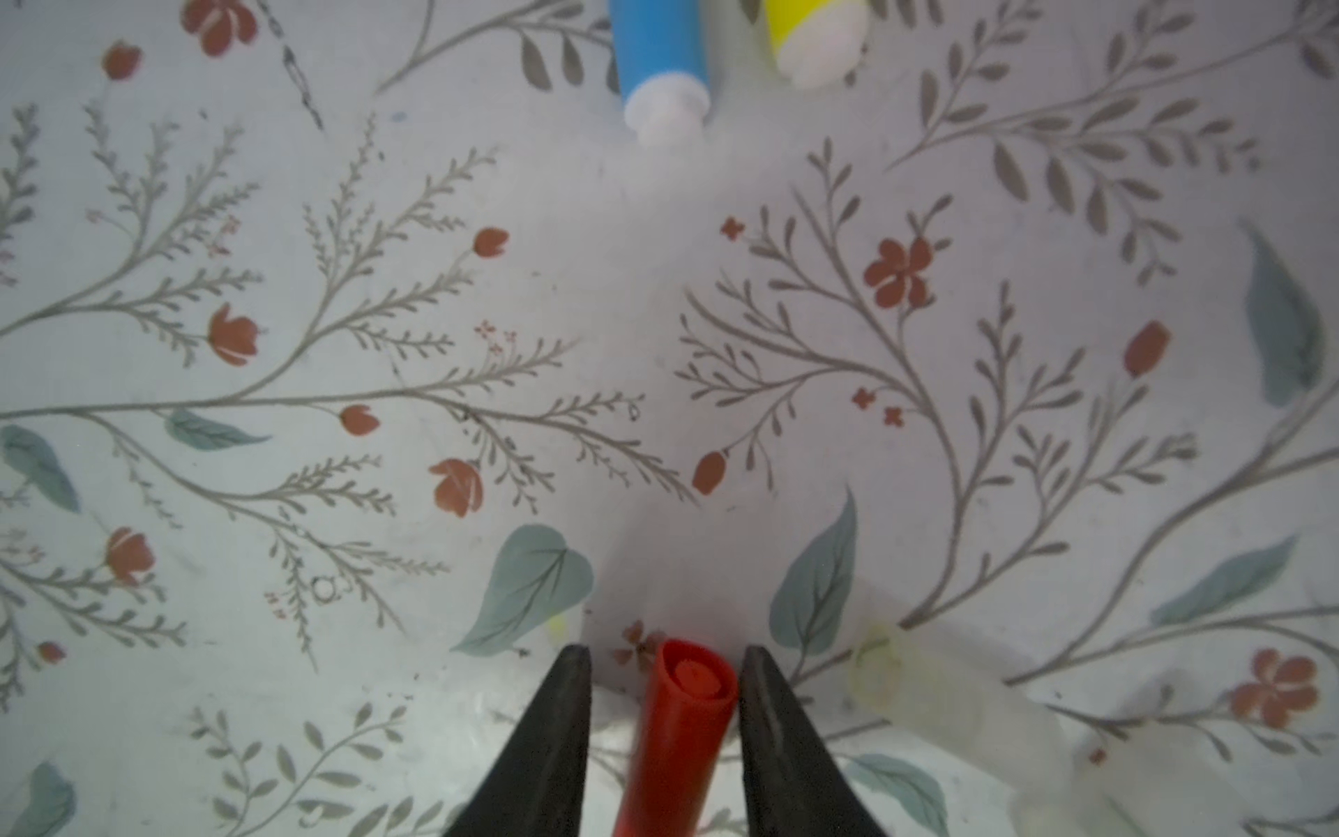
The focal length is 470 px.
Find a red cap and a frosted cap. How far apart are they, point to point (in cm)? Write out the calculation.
Red cap: pixel (694, 687), depth ≈ 8.9 cm
Frosted cap: pixel (667, 106), depth ≈ 7.6 cm
Offset across the image ≈ 9.6 cm
Depth offset = 8.9 − 7.6 = 1.3 cm
Straight-line distance = √(offset across the image² + depth offset²) = √(9.6² + 1.3²) = 9.7 cm
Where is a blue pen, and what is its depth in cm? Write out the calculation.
Location: (657, 27)
Edge pixels: (619, 75), (705, 63)
Apparent span = √((705 − 619)² + (75 − 63)²) = 87 px
Physical span ≈ 1.5 cm
Depth = focal length × physical span ÷ apparent span = 470 × 1.5 ÷ 87 = 8.1 cm
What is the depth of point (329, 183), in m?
0.094
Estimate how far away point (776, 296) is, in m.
0.091
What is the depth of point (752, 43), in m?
0.087
